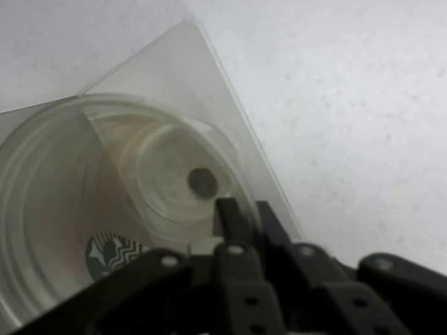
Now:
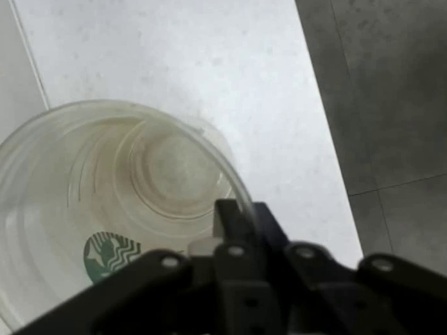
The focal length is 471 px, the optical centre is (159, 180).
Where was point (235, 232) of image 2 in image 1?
on the gripper
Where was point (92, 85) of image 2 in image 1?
[335, 189]
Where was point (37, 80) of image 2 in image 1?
[280, 196]
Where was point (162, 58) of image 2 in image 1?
[419, 158]
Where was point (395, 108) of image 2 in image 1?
out of view
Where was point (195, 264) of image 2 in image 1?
on the gripper
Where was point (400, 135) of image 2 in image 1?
out of view
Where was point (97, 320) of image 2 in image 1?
on the gripper
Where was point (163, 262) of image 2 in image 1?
on the gripper
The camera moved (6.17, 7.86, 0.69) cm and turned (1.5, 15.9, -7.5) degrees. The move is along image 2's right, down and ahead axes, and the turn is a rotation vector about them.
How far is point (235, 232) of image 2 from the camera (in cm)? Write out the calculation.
Same point in image 1: it moves with the camera, so can't triangulate
Estimated depth ~ 13.9 cm
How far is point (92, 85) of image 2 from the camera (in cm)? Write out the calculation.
Same point in image 1: (335, 189)
Lens distortion: small
Without the rotation = (335, 189) rotated by (-1.5, -15.9, 7.5) degrees = (194, 214)
Parallax in y = 214 - 85 = 129 px
Pixels from centre = 214 - 180 = 34 px
Depth = (focal length * move down - pixels from centre * move ahead) / parallax = (471 * 7.86 - 34 * 0.69) / 129 = (3702.06 - 23.46) / 129 = 3678.6 / 129 = 28.5 cm
